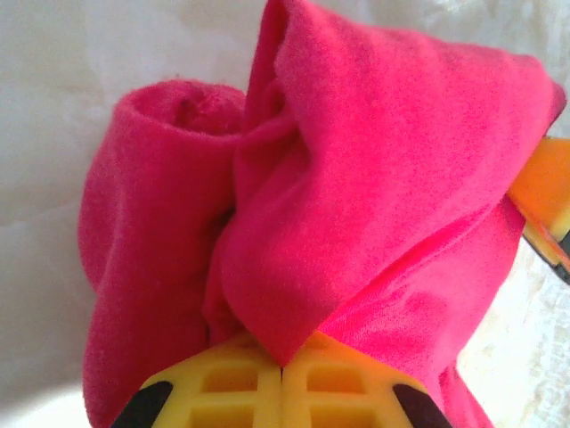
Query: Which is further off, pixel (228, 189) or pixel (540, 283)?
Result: pixel (540, 283)
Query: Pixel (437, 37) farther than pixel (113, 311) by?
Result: 87 millimetres
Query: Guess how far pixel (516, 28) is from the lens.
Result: 215 millimetres
